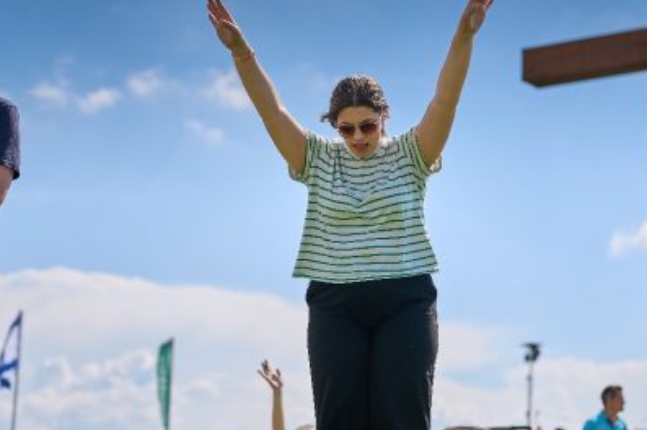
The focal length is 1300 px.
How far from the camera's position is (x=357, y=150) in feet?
16.5

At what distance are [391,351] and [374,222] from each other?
0.50 m

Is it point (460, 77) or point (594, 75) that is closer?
point (460, 77)

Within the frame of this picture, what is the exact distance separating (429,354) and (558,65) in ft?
18.4

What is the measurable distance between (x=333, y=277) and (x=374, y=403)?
0.49 meters

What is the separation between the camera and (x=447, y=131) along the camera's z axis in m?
5.01

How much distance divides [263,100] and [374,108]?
460 millimetres

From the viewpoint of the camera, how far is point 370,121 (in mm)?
4942

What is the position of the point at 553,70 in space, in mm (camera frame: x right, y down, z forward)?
(1764, -1107, 9983)

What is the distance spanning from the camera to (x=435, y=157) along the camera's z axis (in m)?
5.04

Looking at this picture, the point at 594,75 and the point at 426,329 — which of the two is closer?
the point at 426,329

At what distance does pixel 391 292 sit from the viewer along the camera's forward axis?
480 centimetres

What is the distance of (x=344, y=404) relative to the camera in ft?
15.8

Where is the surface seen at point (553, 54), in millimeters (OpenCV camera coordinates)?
(1763, -1231, 9978)

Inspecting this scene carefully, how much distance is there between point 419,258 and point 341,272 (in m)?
0.30

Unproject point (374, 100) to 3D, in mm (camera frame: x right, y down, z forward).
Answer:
(193, -437, 4974)

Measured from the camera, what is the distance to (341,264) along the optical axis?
4873 mm

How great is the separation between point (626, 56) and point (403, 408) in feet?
18.6

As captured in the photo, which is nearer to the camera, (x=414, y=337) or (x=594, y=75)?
(x=414, y=337)

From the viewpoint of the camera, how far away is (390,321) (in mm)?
4820

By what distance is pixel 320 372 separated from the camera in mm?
4864
